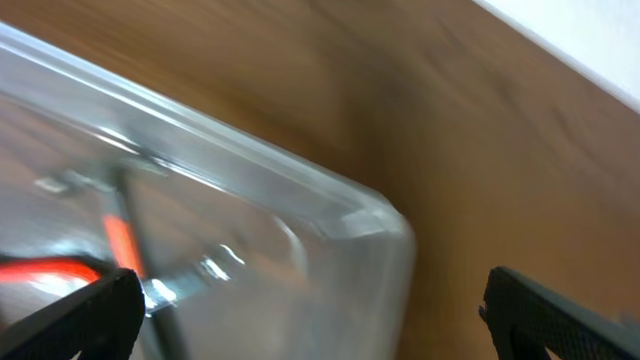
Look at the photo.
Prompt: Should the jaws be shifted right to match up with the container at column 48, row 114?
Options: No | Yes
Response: No

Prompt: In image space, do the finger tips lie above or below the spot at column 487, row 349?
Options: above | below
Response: above

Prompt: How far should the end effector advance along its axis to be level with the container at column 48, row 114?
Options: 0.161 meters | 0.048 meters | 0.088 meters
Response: 0.161 meters

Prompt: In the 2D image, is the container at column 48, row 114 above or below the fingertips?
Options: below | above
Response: above

